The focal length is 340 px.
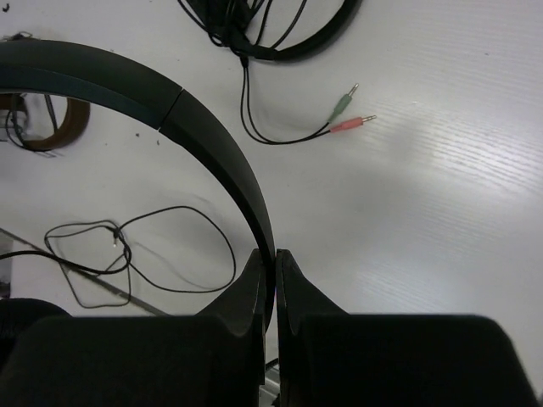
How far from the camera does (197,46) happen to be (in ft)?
1.276

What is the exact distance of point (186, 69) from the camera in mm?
399

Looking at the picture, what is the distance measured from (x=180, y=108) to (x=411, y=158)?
0.944ft

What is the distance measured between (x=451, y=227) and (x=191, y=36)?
0.358 metres

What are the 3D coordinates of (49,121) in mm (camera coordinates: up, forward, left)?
(128, 491, 339)

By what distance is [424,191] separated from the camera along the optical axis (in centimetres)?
33.4

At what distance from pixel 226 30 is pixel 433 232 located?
0.288 m

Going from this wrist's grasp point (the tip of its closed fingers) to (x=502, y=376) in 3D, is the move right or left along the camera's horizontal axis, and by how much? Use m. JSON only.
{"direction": "right", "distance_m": 0.023}

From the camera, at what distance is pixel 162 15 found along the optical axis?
1.304 feet

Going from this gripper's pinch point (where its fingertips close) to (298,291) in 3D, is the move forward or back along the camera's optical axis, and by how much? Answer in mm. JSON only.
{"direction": "back", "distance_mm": 54}

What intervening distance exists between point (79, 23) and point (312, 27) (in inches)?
12.75

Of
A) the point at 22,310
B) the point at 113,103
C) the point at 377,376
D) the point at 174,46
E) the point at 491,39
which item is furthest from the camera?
the point at 174,46

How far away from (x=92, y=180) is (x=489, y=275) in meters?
0.519

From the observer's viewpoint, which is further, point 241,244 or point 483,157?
point 241,244

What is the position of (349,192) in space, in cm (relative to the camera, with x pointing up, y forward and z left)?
(1.6, 36.0, -7.7)

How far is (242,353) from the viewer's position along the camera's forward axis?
0.045 m

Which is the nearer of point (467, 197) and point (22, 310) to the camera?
point (22, 310)

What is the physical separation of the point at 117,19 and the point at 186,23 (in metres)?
0.104

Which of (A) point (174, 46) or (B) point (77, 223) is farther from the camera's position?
(B) point (77, 223)

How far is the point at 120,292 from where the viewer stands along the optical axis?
1.667 feet

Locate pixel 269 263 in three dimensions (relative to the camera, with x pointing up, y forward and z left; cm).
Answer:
(-2.0, 12.2, 0.3)

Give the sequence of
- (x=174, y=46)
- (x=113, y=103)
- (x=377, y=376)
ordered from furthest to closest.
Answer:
(x=174, y=46), (x=113, y=103), (x=377, y=376)

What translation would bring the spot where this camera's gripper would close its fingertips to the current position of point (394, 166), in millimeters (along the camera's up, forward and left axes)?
(63, 191, -122)

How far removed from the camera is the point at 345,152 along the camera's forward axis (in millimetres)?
354

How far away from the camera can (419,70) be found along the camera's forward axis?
316 mm

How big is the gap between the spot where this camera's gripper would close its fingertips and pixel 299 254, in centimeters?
24.9

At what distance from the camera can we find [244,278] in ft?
0.350
